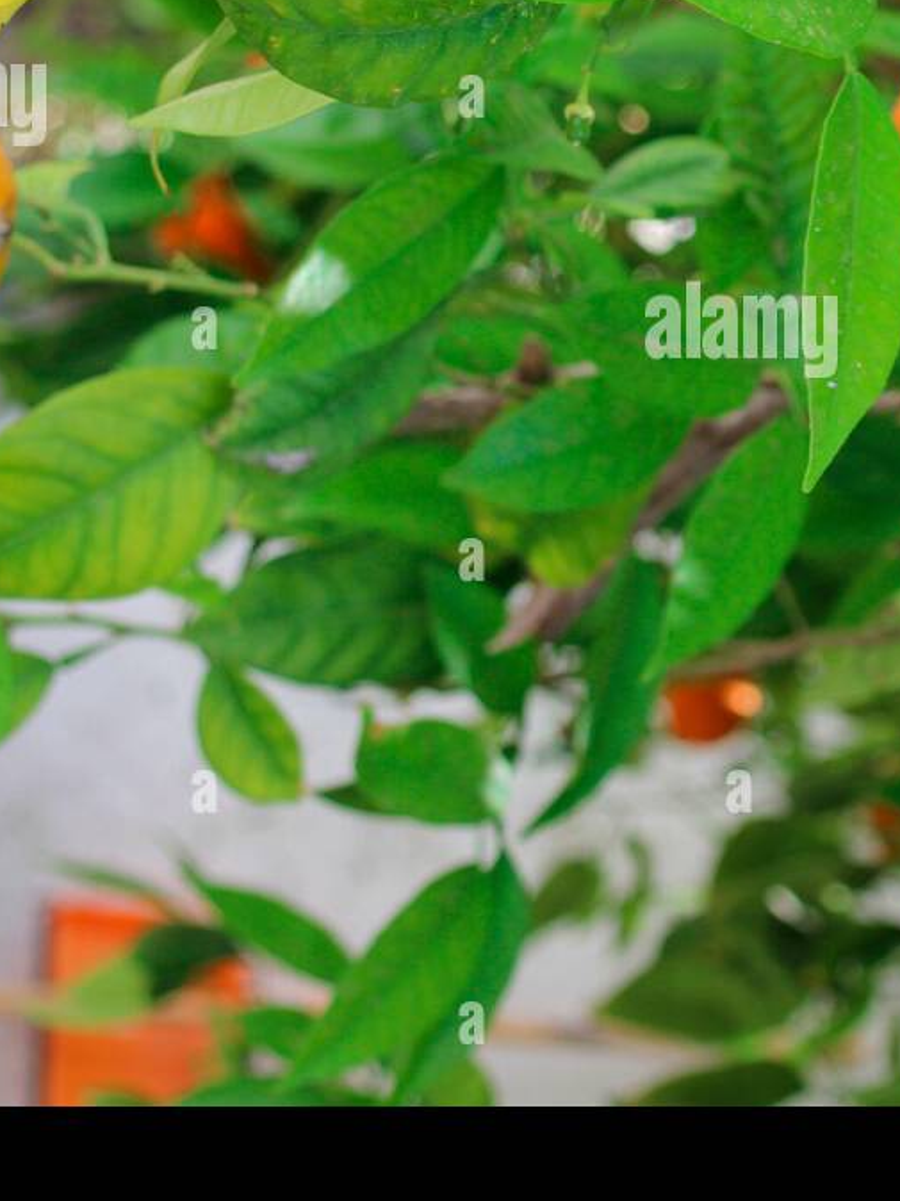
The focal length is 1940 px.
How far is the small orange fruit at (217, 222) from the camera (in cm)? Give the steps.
Opposite edges: (150, 236), (259, 236)
Real size: about 5.2 cm
Size in pixels = 259 - 150 = 109 px
Depth = focal length * real size / size in pixels = 1940 * 5.2 / 109 = 92.6 cm
